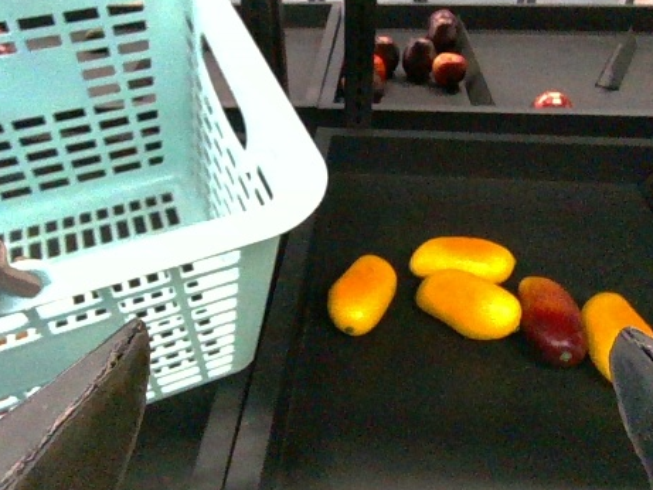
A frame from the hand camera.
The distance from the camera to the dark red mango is 59.0 cm.
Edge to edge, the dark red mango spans 6.2 cm.
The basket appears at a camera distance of 46.1 cm.
